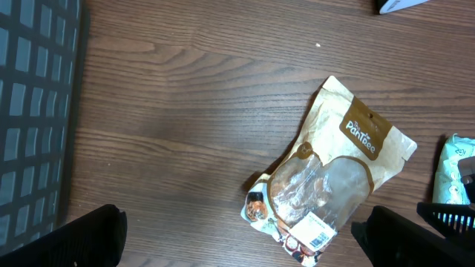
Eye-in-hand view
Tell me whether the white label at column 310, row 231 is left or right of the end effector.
Right.

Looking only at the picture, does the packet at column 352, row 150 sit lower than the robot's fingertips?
No.

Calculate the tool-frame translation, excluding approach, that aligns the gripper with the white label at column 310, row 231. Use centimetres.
9.0 cm to the right, then 17.2 cm down.

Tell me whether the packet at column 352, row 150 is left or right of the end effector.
Right.

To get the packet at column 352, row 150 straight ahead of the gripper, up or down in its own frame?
Down.

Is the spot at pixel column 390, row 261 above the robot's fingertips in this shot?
No.

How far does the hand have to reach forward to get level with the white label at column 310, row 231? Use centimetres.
15.0 cm.

